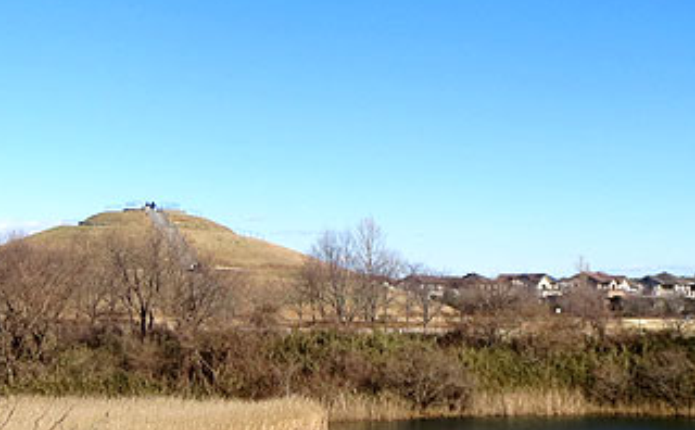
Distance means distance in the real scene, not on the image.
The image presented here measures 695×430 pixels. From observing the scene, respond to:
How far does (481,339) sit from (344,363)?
604 cm

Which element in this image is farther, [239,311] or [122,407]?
[239,311]

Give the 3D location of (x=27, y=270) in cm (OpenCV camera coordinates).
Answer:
(-1249, 217, 3905)

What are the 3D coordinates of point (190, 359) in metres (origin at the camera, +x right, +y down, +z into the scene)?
(-5.41, 4.96, 34.68)

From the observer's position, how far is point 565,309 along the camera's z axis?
4361cm

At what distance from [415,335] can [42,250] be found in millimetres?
19185

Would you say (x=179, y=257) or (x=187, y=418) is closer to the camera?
(x=187, y=418)

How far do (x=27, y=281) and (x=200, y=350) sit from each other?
21.5 ft

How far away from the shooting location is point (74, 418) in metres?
22.1

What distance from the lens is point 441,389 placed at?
3449 centimetres

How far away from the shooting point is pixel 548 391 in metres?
35.9

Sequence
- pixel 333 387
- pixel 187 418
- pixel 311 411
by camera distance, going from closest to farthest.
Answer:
pixel 187 418 → pixel 311 411 → pixel 333 387

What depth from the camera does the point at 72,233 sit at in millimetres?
73515

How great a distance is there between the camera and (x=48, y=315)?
34.7 meters

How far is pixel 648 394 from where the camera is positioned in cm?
3586

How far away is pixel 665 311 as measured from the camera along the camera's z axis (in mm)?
54832

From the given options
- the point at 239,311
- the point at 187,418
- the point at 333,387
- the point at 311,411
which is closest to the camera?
the point at 187,418

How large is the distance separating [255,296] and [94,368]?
18626 mm

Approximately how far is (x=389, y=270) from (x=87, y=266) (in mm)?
23164

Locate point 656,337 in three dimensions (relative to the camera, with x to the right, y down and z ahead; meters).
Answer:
(11.10, 4.47, 37.96)

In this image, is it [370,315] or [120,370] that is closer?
[120,370]

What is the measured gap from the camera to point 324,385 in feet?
113

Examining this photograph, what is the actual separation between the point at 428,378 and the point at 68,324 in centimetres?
1352
